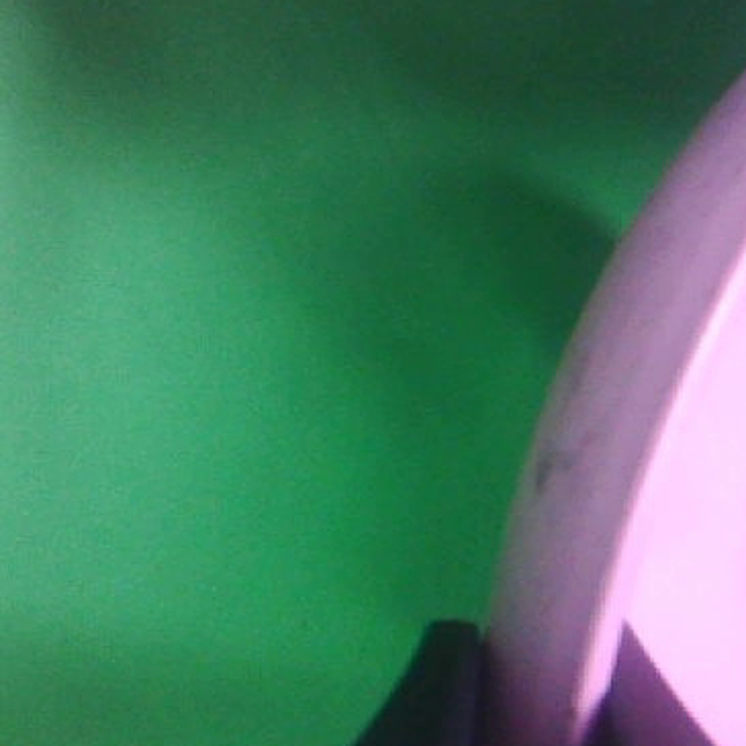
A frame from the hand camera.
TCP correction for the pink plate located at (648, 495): 10 mm right, 35 mm up.
